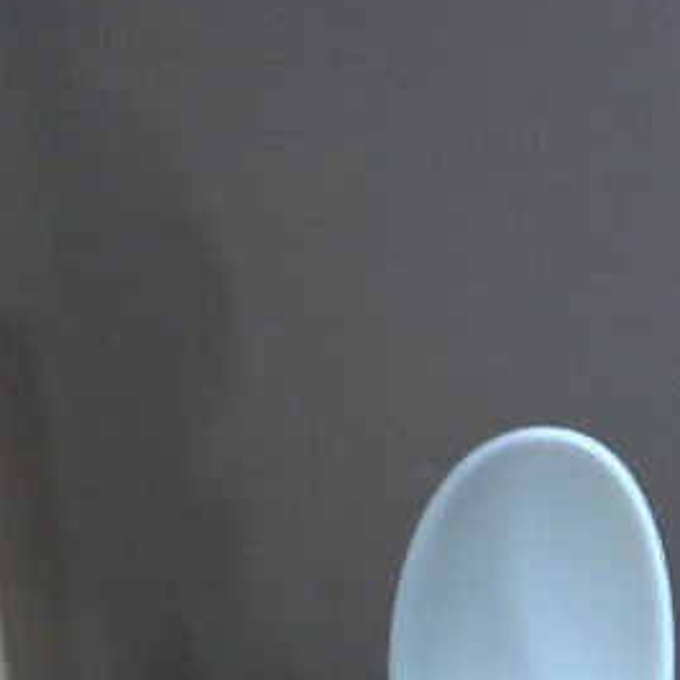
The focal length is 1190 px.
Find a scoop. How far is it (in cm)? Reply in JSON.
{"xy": [535, 614], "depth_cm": 14.9}
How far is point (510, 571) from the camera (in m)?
0.15
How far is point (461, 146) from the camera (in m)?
0.21
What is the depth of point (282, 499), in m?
0.22
